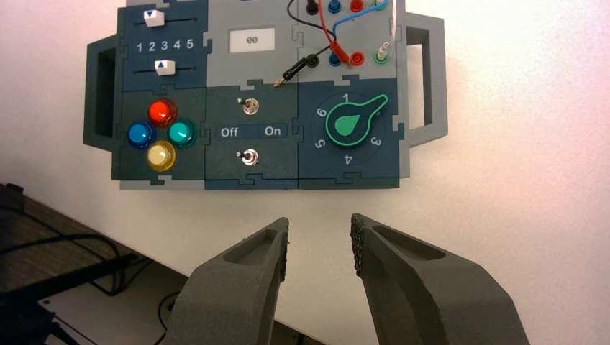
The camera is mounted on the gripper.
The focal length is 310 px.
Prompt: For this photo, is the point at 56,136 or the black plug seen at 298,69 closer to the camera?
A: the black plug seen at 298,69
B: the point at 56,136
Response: A

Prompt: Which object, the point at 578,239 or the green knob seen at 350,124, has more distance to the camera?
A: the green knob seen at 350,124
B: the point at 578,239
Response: B

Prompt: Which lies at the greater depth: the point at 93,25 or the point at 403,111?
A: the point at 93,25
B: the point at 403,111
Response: A

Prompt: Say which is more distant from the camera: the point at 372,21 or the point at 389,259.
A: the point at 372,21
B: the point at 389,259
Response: A

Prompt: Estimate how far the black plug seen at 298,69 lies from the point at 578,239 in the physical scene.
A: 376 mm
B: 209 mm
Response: A

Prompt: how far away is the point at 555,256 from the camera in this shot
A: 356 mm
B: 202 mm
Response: A

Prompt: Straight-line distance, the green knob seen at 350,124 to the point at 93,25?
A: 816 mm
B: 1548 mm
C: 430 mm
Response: C

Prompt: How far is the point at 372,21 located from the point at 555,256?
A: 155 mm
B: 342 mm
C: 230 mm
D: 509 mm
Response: B

